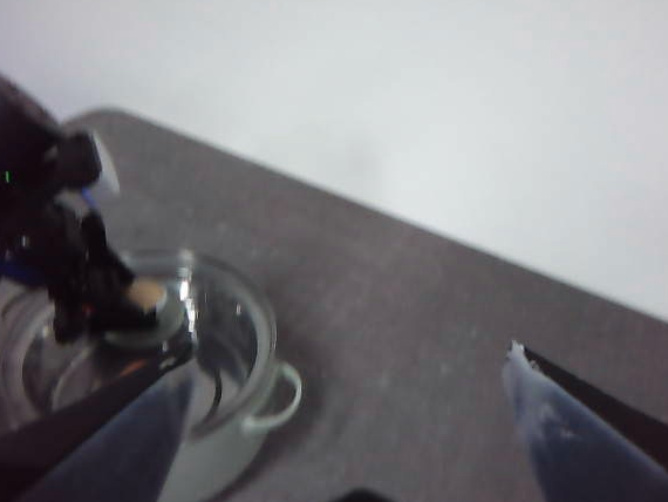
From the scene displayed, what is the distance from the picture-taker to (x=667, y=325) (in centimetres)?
79.2

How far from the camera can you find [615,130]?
2.208 ft

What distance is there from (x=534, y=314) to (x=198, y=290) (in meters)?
0.496

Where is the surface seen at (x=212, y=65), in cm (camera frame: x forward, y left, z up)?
(91.0, 20.5, 31.6)

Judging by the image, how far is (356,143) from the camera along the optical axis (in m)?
0.870

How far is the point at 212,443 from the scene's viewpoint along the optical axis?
1.455 ft

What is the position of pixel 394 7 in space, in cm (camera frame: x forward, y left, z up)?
(71.5, -8.2, 32.8)

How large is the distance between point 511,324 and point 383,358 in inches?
8.21

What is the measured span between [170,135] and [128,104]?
0.377ft

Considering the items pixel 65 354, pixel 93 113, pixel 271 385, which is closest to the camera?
pixel 271 385

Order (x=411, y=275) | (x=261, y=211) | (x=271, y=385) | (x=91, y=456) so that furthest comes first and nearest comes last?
(x=261, y=211) → (x=411, y=275) → (x=271, y=385) → (x=91, y=456)

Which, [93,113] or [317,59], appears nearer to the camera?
[317,59]

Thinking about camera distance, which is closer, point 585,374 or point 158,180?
point 585,374

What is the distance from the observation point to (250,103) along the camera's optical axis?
923 mm

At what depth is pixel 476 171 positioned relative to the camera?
0.800 metres

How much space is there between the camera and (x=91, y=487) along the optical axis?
8.5 centimetres

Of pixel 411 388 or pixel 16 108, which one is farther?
pixel 411 388

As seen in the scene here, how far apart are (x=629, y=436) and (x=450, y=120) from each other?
0.733 metres

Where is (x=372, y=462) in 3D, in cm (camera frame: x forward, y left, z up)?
(57.5, -4.2, -23.1)

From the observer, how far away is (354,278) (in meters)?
0.788

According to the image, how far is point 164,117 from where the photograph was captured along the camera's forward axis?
40.63 inches

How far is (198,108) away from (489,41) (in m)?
0.539

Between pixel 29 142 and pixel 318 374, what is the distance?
42.3 cm
